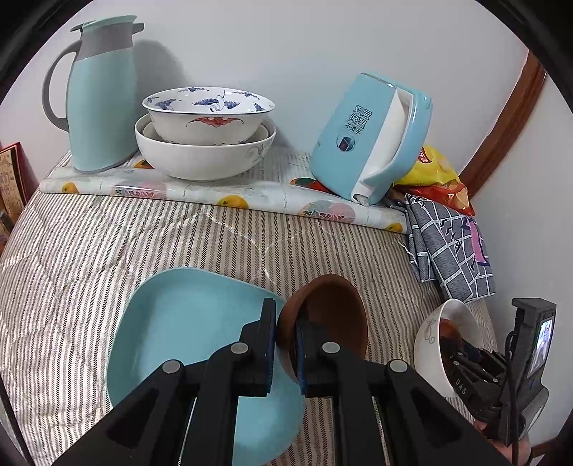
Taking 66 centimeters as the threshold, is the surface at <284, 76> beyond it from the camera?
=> no
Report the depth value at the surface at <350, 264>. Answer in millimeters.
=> 266 millimeters
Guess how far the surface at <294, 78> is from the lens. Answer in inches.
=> 11.5 inches
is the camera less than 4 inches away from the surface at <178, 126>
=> no
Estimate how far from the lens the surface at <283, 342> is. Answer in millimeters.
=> 99 millimeters
